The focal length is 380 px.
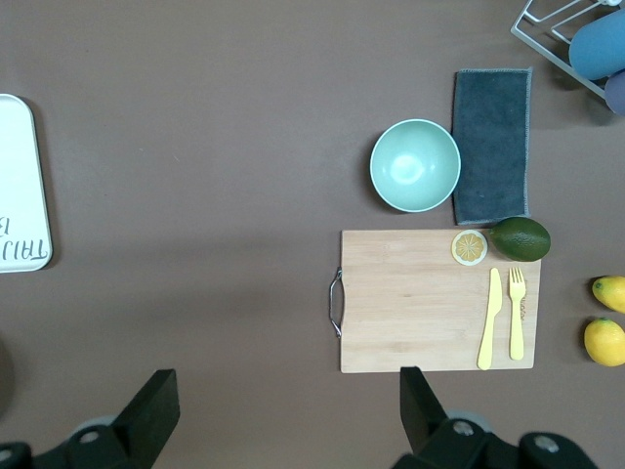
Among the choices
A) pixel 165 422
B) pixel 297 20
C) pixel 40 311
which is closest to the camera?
pixel 165 422

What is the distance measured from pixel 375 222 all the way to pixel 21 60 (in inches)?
22.87

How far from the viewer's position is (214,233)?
59.4 centimetres

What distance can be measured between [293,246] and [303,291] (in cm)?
7.5

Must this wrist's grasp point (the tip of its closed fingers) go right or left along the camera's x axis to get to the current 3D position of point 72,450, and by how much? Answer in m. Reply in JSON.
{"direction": "left", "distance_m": 0.052}

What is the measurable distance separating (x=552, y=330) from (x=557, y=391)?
0.365ft

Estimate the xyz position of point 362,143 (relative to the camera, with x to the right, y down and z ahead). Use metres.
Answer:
(0.075, -0.144, 0.587)

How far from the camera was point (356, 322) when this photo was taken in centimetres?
61.5

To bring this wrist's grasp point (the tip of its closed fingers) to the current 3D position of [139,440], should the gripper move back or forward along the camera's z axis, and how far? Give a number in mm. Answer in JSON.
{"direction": "back", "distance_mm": 48}

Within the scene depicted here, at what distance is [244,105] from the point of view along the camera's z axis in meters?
0.57

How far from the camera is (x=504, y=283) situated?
617 mm

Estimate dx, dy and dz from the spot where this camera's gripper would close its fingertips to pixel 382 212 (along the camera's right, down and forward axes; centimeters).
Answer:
(11.8, -9.7, 43.8)

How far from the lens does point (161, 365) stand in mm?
617

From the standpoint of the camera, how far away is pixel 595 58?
514mm

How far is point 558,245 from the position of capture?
2.036 ft

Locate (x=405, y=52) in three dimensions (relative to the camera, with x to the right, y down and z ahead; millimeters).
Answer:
(139, -280, 573)

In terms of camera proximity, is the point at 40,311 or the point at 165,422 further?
the point at 40,311

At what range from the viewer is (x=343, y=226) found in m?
0.60

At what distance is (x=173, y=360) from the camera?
24.25 inches

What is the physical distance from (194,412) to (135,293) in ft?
0.73

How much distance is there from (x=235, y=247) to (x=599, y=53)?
22.93 inches

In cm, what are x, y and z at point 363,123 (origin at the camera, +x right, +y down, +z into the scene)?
(7.6, -17.4, 58.4)

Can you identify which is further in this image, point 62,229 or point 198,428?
point 198,428

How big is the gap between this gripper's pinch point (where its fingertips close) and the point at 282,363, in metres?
0.49

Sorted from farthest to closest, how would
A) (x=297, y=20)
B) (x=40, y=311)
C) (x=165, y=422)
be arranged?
(x=40, y=311) → (x=297, y=20) → (x=165, y=422)

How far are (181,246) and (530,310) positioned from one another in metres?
0.58

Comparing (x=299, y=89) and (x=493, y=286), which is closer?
(x=299, y=89)
